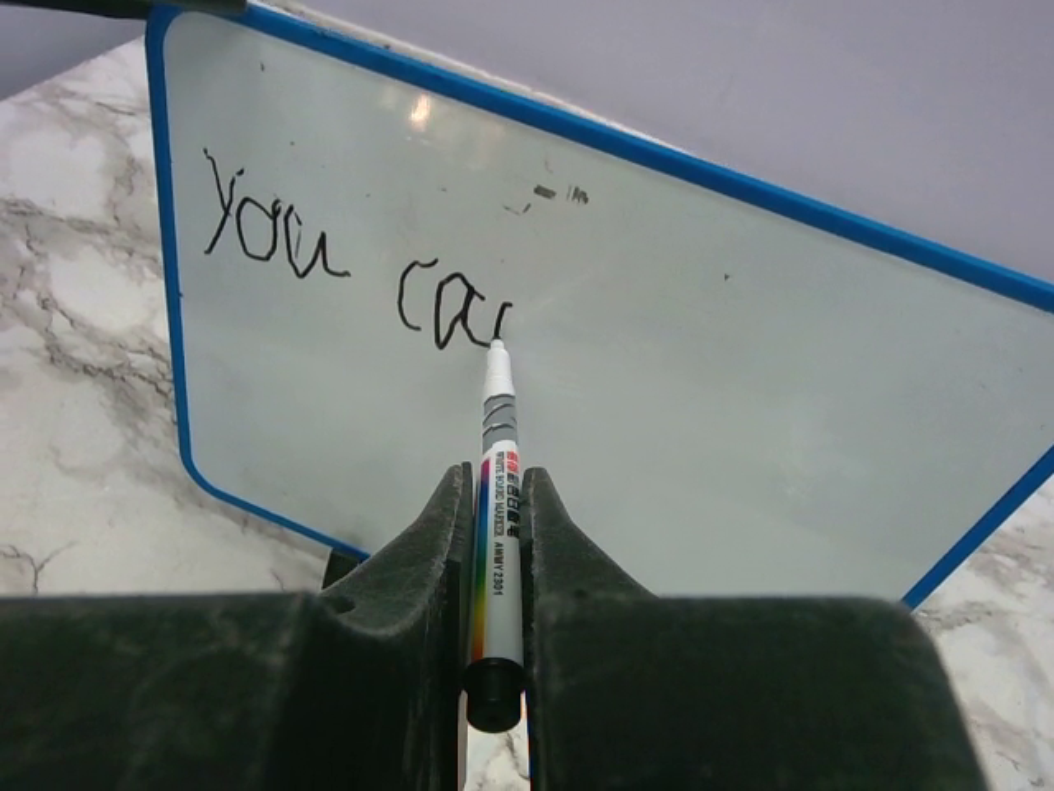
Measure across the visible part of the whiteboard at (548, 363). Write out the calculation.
Real span ≈ 29.7 cm
Edges: (162, 227), (997, 522)
Apparent span = √((997 - 162)² + (522 - 227)²) = 886 px
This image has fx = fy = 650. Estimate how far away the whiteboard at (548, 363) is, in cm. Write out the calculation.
Depth = focal length × real span / apparent span = 650 × 29.7 / 886 = 21.8 cm
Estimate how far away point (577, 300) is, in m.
0.201
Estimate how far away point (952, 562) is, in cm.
21.3
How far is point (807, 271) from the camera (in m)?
0.177
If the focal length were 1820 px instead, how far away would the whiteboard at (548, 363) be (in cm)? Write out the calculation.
Depth = focal length × real span / apparent span = 1820 × 29.7 / 886 = 61.0 cm
